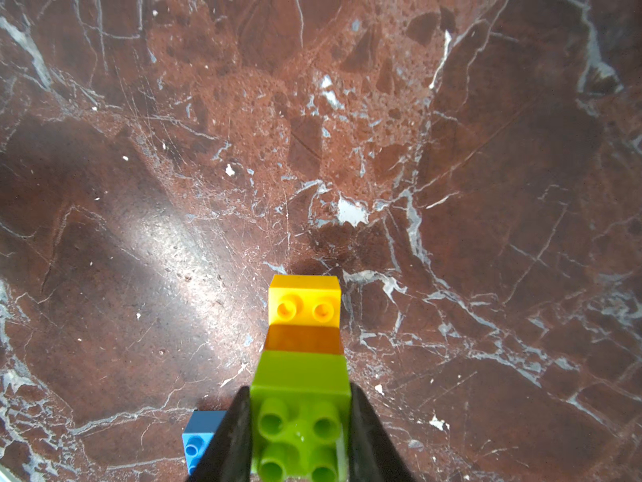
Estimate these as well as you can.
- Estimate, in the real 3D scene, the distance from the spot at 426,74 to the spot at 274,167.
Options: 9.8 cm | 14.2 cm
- 9.8 cm
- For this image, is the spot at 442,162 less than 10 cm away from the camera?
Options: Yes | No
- No
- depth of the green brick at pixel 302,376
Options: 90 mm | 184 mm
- 90 mm
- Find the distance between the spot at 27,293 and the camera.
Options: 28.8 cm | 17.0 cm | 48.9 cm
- 17.0 cm
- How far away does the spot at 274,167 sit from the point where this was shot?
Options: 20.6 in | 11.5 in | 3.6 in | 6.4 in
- 6.4 in
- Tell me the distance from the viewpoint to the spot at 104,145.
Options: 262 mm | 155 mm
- 155 mm
